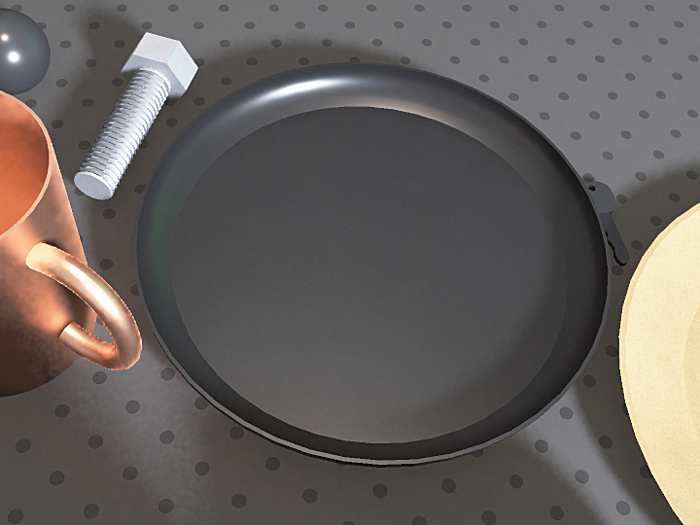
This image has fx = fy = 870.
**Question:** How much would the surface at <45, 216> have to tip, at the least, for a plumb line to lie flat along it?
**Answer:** 0 degrees

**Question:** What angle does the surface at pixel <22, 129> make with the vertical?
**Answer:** 0 degrees

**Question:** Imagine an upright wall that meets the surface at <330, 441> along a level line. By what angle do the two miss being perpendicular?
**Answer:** 29 degrees

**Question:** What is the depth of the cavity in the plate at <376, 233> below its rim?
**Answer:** 17 mm

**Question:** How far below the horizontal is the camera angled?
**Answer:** 57 degrees

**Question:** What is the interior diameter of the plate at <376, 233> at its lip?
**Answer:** 215 mm

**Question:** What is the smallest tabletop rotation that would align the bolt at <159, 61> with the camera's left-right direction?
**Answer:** 74 degrees

